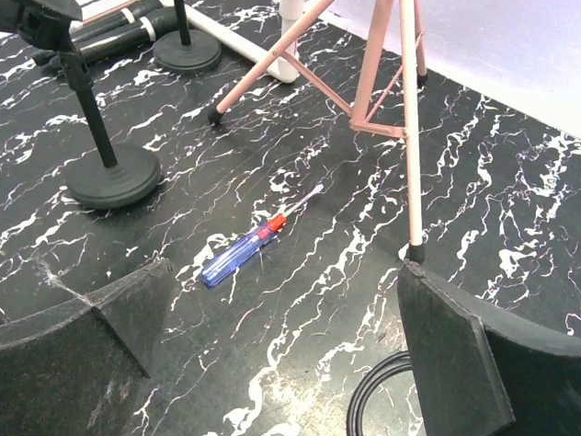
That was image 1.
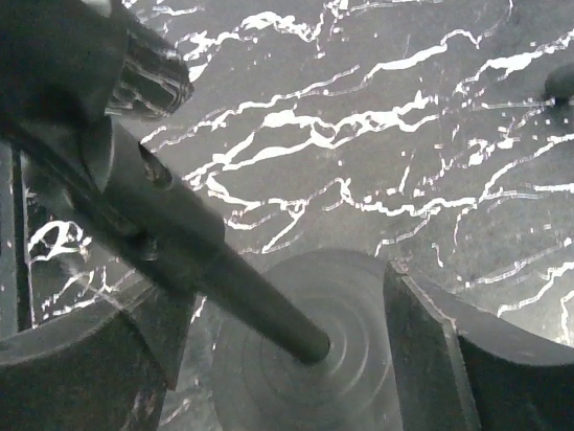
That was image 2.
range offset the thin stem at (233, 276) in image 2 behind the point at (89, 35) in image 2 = 5 centimeters.
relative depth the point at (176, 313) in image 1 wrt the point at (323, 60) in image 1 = -28 centimeters.
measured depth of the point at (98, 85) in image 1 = 64 centimeters.
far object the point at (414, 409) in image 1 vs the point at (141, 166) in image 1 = The point at (141, 166) in image 1.
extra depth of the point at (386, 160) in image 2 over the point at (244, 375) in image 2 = 5 centimeters.
